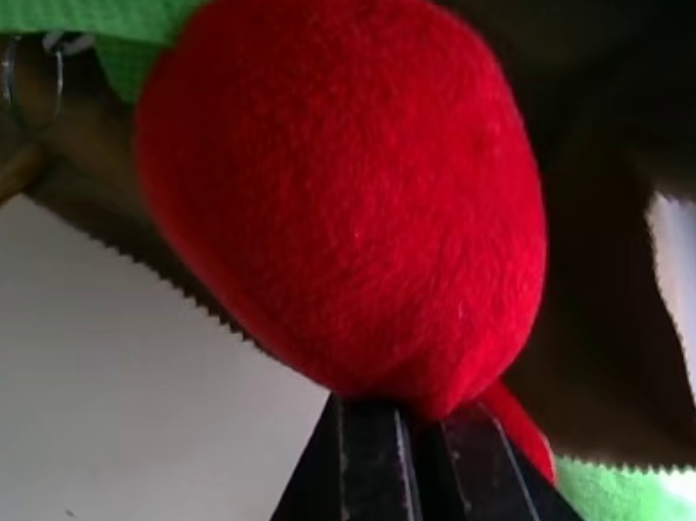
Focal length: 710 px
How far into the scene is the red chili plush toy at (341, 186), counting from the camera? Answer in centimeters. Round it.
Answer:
7
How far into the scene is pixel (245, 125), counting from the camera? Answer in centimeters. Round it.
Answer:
7
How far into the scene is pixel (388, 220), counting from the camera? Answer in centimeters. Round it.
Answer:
7
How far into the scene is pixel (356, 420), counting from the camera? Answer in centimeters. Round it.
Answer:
7
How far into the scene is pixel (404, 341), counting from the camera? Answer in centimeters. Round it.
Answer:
7
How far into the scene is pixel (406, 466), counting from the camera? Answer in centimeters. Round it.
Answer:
7
